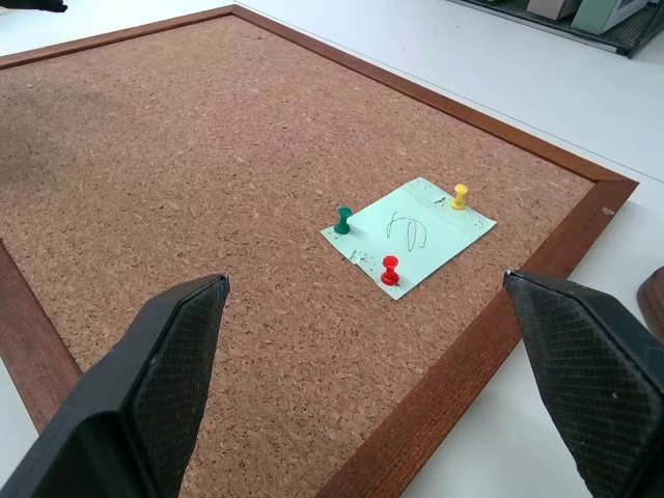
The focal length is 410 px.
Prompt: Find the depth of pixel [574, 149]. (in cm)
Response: 28.7 centimeters

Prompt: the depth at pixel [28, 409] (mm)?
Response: 137 millimeters

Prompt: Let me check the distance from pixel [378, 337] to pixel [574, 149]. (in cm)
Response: 22.6 centimeters

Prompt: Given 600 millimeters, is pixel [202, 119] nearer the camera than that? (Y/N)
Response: Y

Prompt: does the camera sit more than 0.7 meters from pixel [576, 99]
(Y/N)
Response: N

